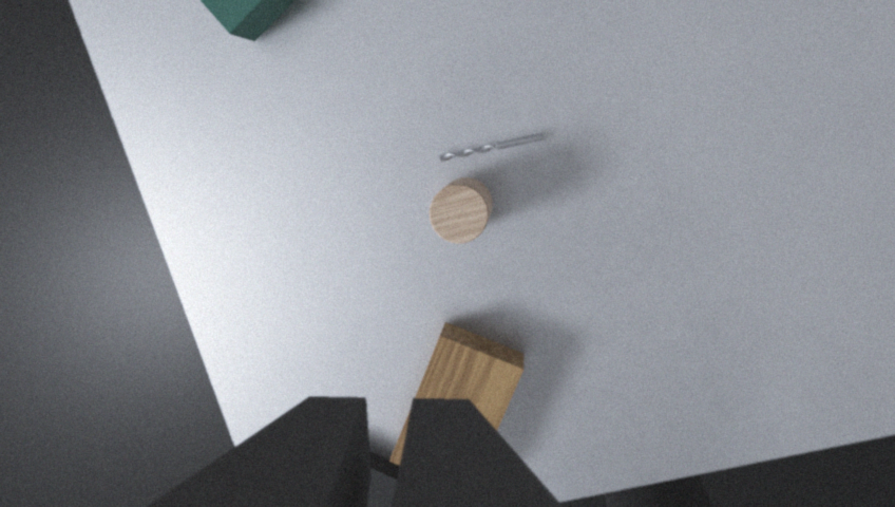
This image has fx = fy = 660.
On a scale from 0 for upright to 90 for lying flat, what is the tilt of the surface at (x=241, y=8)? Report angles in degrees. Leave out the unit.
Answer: 90
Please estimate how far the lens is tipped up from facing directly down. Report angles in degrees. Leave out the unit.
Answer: 13
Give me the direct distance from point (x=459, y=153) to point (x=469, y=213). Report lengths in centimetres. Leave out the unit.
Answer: 4.6
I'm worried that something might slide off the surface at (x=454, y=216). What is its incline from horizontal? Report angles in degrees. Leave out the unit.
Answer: 0
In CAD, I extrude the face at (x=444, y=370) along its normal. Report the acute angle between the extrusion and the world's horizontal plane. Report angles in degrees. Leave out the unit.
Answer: 90
